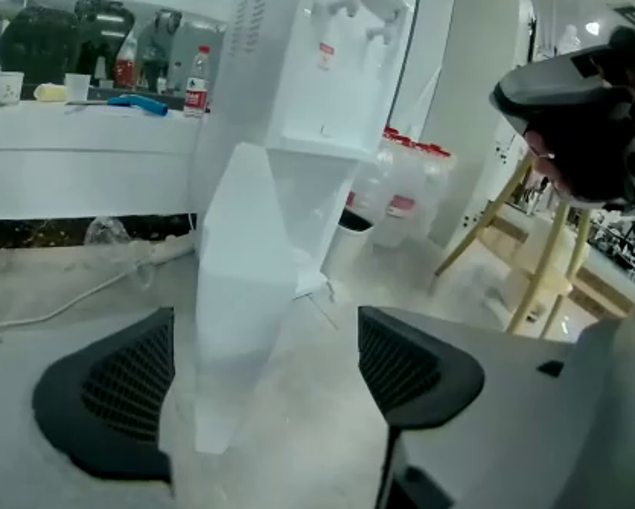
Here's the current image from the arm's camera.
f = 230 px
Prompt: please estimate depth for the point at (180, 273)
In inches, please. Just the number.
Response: 21.9

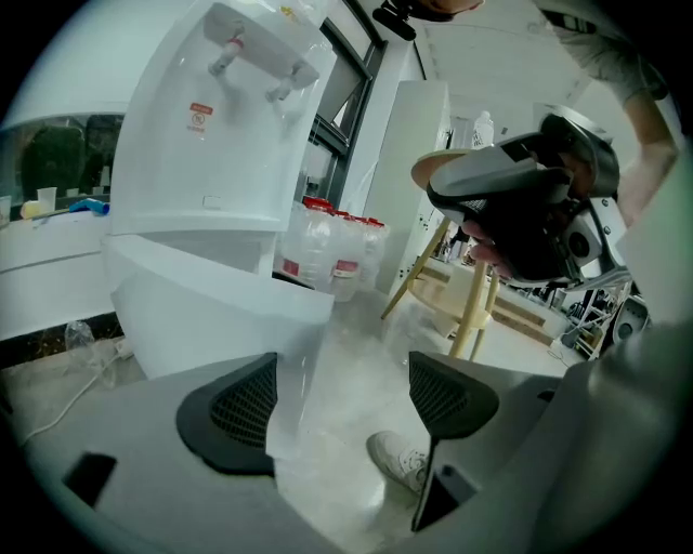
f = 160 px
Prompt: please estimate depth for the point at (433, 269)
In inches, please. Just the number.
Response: 76.3

